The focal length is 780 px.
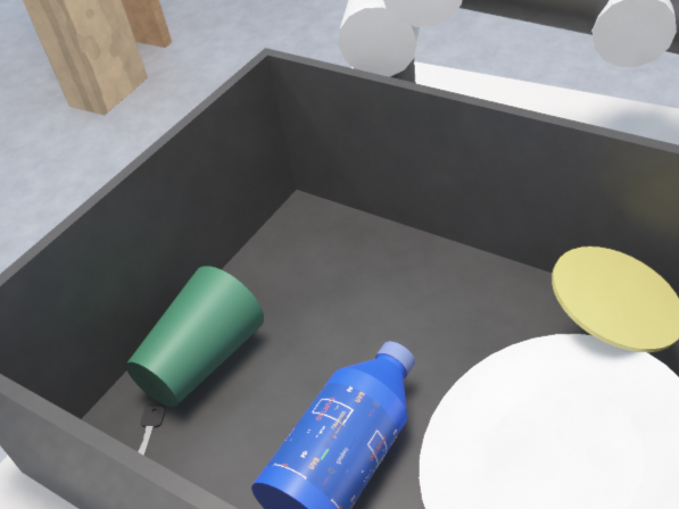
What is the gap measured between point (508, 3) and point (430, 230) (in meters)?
0.225

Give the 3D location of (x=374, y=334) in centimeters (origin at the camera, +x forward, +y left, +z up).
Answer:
(70.0, -3.2, -7.2)

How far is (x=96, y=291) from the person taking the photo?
64.3 centimetres

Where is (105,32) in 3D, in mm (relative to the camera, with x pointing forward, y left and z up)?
(2517, 748, 710)

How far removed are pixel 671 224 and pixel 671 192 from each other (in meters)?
0.032

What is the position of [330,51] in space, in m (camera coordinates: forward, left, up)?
(2.725, 0.031, 0.706)

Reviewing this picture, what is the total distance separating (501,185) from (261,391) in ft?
0.903

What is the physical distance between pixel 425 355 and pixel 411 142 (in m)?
0.193

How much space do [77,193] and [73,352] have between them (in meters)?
1.797

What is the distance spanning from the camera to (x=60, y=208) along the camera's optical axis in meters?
2.292

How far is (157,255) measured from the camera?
0.694 meters

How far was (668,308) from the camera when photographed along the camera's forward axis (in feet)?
1.933

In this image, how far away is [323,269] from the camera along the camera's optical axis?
766 mm

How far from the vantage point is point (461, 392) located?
0.599m

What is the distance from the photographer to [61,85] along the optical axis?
260.8cm

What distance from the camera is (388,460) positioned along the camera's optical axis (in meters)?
0.610

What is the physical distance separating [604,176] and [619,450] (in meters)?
0.217

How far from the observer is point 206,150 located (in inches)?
27.83
